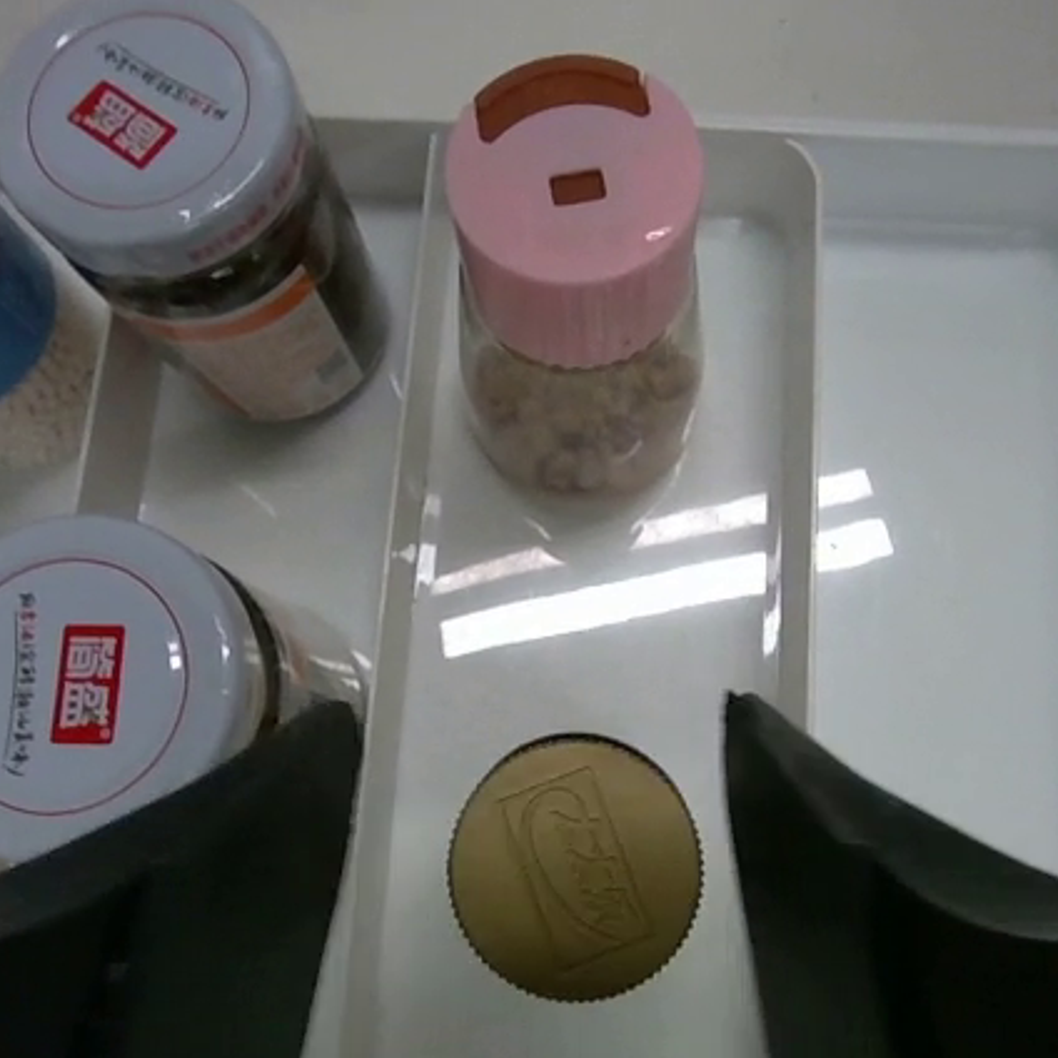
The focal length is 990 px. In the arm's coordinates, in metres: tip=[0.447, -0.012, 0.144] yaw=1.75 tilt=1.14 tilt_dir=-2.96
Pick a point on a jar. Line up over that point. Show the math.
Jar: at (155, 140)
Spot straight below the gripper: (563, 779)
Gap right in the image ≈ -0.074 m
Gap up in the image ≈ 0.114 m
Image right, in the arm's axes = (cos(yaw), sin(yaw)) = (cos(1.75), sin(1.75)) = (-0.178, 0.984)
Image up, in the arm's axes = (-sin(yaw), cos(yaw)) = (-0.984, -0.178)
Move = gap right * image right + gap up * image up = -0.074 * (-0.178, 0.984) + 0.114 * (-0.984, -0.178) = (-0.099, -0.093) m
New position = tip + move = (0.447, -0.012) + (-0.099, -0.093) = (0.348, -0.105) m
Length of the move = sqrt((-0.099)^2 + (-0.093)^2) = 0.136 m
Lined up already (within 0.02 m)? 0.136 >= 0.02, so no
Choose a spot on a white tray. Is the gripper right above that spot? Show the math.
White tray: at (944, 385)
Spot straight below the gripper: (563, 779)
Gap right in the image ≈ 0.109 m
Gap up in the image ≈ 0.108 m
Image right, in the arm's axes = (cos(yaw), sin(yaw)) = (cos(1.75), sin(1.75)) = (-0.178, 0.984)
Image up, in the arm's axes = (-sin(yaw), cos(yaw)) = (-0.984, -0.178)
Move = gap right * image right + gap up * image up = 0.109 * (-0.178, 0.984) + 0.108 * (-0.984, -0.178) = (-0.126, 0.088) m
New position = tip + move = (0.447, -0.012) + (-0.126, 0.088) = (0.321, 0.076) m
Length of the move = sqrt((-0.126)^2 + 0.088^2) = 0.154 m
Lined up (within 0.02 m)? 0.154 >= 0.02, so no
